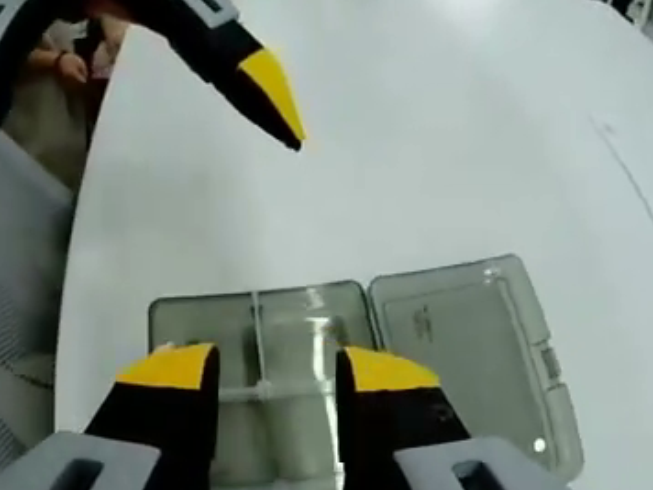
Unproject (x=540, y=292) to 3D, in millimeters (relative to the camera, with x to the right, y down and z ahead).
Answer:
(166, 43, 270)

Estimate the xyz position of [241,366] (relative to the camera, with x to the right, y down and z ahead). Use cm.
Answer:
(-4.9, 7.4, 22.2)

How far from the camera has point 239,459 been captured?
193mm

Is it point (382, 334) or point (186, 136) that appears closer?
point (382, 334)

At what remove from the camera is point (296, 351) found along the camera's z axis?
0.230m

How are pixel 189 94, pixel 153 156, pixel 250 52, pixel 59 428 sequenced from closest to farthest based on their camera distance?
pixel 250 52 < pixel 59 428 < pixel 153 156 < pixel 189 94

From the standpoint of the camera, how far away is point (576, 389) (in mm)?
231

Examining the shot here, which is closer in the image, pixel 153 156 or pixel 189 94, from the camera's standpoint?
pixel 153 156

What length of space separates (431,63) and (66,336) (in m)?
0.447

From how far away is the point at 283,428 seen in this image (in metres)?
0.207

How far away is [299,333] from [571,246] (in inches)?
9.53

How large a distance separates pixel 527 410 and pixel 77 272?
310 mm

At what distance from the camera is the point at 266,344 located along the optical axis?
0.757 ft

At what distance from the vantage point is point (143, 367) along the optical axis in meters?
0.089

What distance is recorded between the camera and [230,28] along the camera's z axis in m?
0.154

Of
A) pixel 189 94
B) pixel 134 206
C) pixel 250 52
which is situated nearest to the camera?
pixel 250 52

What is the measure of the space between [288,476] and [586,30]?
33.65 inches

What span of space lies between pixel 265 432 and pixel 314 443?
0.029 m

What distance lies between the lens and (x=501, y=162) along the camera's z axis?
33.6 cm

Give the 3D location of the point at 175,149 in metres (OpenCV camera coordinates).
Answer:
(-0.126, -0.078, 0.301)

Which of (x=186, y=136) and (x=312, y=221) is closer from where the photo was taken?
(x=312, y=221)

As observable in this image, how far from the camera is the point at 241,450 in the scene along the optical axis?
197mm

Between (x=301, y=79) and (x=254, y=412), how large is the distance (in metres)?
0.305
